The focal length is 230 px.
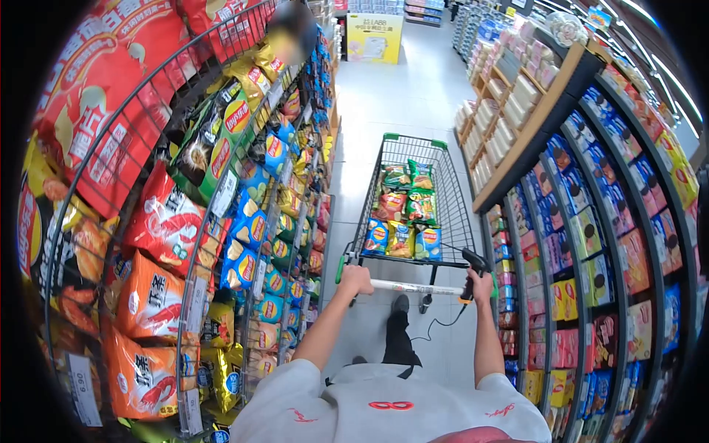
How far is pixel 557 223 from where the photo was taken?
3.068 ft

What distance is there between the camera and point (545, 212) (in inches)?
41.56

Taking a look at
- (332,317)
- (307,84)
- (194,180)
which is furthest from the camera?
(307,84)

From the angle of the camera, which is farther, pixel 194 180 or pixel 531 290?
pixel 531 290

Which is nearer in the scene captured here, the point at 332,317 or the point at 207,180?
the point at 207,180

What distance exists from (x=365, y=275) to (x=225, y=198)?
425mm

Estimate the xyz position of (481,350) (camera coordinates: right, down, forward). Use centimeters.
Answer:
(28.3, 31.8, 45.2)

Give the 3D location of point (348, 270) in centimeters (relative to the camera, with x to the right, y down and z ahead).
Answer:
(-5.5, 13.2, 62.8)

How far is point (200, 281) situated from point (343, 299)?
31.9 cm

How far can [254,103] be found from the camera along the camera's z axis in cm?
47.3

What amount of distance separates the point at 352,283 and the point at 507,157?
4.617 ft

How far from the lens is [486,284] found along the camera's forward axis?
22.99 inches

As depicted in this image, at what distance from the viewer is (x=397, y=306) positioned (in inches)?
57.02

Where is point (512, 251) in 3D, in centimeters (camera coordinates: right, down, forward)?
(107.4, 21.2, 143.3)

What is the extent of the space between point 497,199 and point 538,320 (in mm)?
987

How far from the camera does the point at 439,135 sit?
230.1 cm

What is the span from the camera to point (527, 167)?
1.215 m

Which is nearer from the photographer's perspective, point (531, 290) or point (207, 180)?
point (207, 180)

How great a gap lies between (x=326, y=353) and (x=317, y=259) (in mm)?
992

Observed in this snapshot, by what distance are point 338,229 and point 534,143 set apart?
151.0cm

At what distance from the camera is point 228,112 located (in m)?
0.383

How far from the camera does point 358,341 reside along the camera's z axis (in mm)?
1380

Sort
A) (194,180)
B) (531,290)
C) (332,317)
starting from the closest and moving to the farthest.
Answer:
(194,180)
(332,317)
(531,290)
